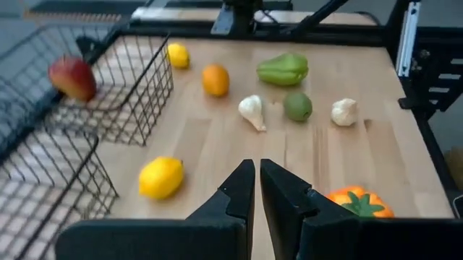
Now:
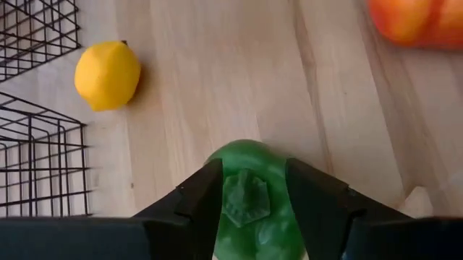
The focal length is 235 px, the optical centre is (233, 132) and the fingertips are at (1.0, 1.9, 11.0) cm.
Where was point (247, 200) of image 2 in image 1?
out of view
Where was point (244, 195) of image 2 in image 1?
out of view
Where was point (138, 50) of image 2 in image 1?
[185, 165]
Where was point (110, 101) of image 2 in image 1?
[156, 193]
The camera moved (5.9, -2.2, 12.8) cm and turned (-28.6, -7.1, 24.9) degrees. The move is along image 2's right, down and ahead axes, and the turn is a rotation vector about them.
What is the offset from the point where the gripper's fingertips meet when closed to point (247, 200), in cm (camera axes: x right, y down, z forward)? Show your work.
Match in image 1: out of view, so can't triangulate
Depth by eye ≈ 11.8 cm
Right of the camera = (x - centre x) * depth / focal length = (247 - 233) * 11.8 / 235 = 0.7 cm
Down from the camera = (y - centre y) * depth / focal length = (200 - 132) * 11.8 / 235 = 3.4 cm
From the fingertips = (right, down, depth) - fingertips = (0.7, 3.4, 11.8) - (1.0, 1.9, 11.0) = (-0.3, 1.5, 0.8) cm
Is that point where the fingertips would close? maybe
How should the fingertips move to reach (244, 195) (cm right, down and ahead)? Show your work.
Match in image 1: out of view, so can't triangulate
Depth by eye ≈ 11.8 cm
Right of the camera = (x - centre x) * depth / focal length = (244 - 233) * 11.8 / 235 = 0.6 cm
Down from the camera = (y - centre y) * depth / focal length = (195 - 132) * 11.8 / 235 = 3.2 cm
From the fingertips = (right, down, depth) - fingertips = (0.6, 3.2, 11.8) - (1.0, 1.9, 11.0) = (-0.4, 1.3, 0.8) cm
Is that point where the fingertips would close? maybe
